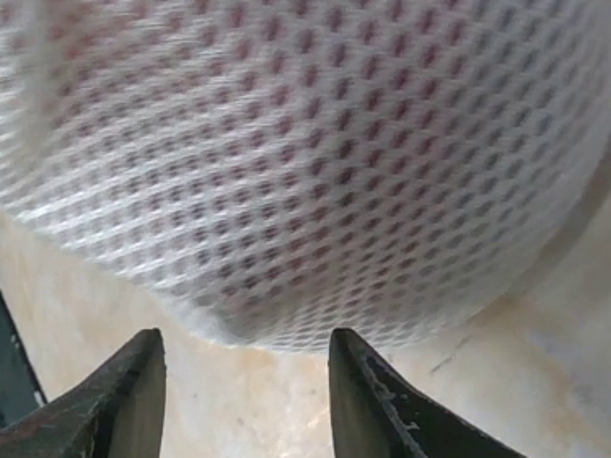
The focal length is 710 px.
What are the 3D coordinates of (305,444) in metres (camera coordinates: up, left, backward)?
(-0.066, 0.000, -0.216)

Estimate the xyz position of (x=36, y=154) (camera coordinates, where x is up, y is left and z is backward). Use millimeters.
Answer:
(11, 41, -106)

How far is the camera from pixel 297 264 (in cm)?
12.5

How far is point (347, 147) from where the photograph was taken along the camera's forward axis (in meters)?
0.11

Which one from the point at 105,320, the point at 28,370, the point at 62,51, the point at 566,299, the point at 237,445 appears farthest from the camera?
the point at 28,370

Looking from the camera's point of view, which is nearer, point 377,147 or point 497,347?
point 377,147

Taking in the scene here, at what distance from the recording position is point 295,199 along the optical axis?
0.12 metres

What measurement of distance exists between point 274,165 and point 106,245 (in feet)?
0.10

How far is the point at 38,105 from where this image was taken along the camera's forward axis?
10.0 cm

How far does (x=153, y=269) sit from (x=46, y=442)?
4.2cm

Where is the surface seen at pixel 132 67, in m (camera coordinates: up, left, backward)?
(0.023, 0.024, -0.098)

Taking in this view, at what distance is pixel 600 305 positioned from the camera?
14.1 centimetres

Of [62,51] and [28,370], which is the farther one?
[28,370]

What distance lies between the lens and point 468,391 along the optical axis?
0.548 feet

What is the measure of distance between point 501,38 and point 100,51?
0.195 ft

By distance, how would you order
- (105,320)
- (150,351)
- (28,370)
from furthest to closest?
(28,370) > (105,320) > (150,351)

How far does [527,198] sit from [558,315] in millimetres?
33

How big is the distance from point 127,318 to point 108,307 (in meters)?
0.02

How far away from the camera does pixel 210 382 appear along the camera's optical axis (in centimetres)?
25.4

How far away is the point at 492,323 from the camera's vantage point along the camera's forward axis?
0.16 m

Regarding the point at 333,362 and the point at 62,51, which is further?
the point at 333,362

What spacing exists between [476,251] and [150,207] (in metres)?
0.06

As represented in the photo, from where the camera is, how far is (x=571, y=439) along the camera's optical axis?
0.15m
